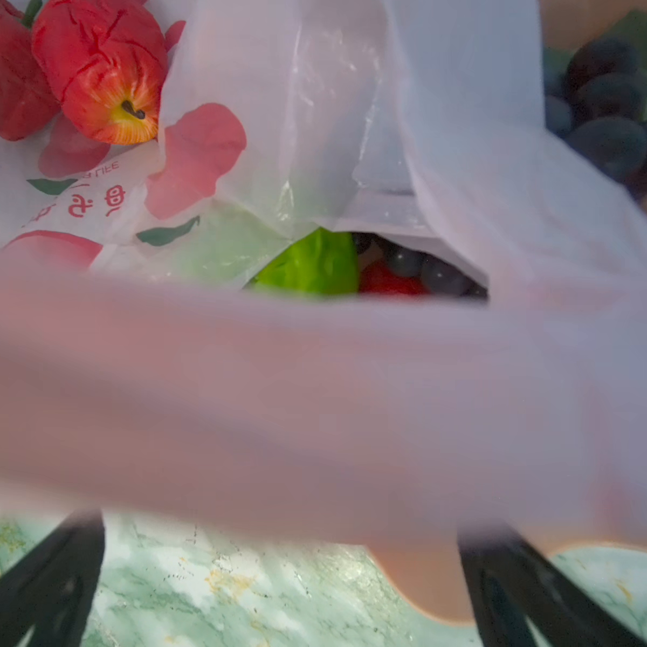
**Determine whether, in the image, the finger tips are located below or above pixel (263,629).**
above

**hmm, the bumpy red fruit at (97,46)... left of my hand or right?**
left

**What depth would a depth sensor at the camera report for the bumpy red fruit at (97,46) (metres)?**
around 0.178m

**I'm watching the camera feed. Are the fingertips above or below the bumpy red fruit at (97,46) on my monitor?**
below

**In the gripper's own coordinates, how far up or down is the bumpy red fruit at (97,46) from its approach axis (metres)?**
0.118m up

